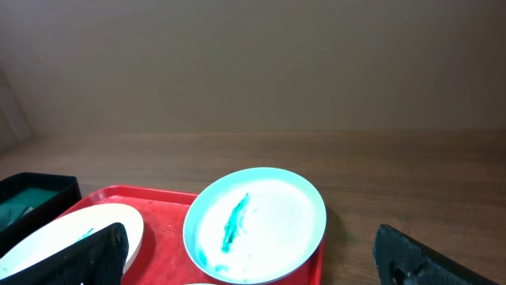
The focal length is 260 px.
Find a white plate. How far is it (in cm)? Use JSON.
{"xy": [262, 200], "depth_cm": 37.2}
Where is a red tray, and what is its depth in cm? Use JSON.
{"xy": [164, 266], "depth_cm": 31.1}
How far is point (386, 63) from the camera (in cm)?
52.5
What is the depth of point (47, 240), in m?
0.367
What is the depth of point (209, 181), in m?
0.479
